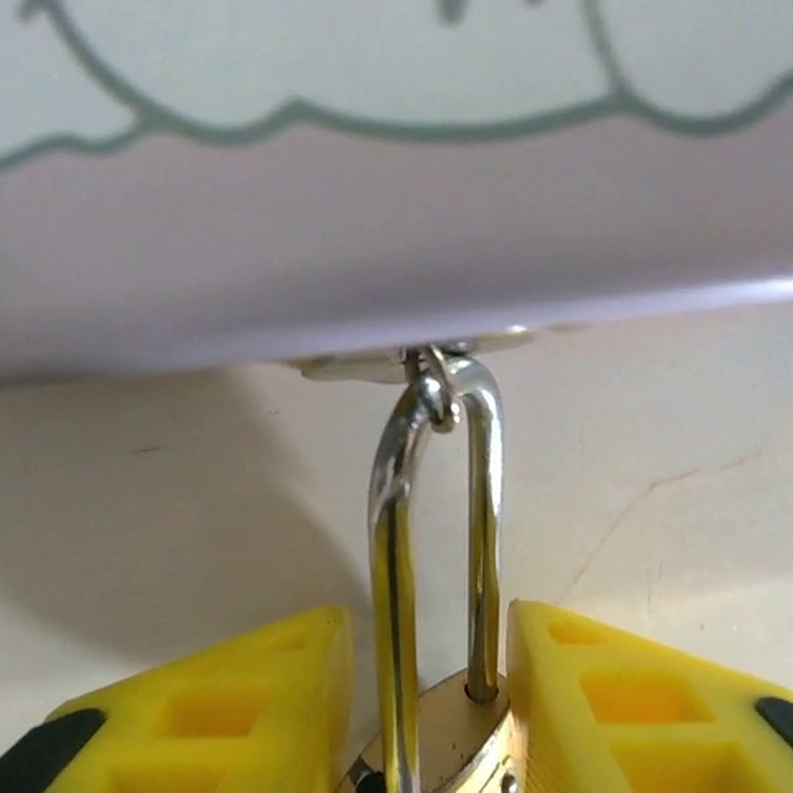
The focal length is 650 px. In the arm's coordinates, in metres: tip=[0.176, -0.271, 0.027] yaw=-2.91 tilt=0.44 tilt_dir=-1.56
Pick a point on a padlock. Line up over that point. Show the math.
Padlock: at (450, 742)
Spot straight below the gripper: (419, 606)
Offset right in the image ≈ 0.003 m
Offset up in the image ≈ -0.016 m
Image right, in the arm's axes = (cos(yaw), sin(yaw)) = (cos(-2.91), sin(-2.91)) = (-0.973, -0.230)
Image up, in the arm's axes = (-sin(yaw), cos(yaw)) = (0.230, -0.973)
Move = offset right · image right + offset up · image up = 0.003 · (-0.973, -0.230) + (-0.016) · (0.230, -0.973) = (-0.007, 0.015) m
New position = tip + move = (0.176, -0.271) + (-0.007, 0.015) = (0.169, -0.256) m
Distance to move = √((-0.007)² + 0.015²) = 0.017 m
Lined up to begin with (within 0.02 m)? 0.017 < 0.02, so yes
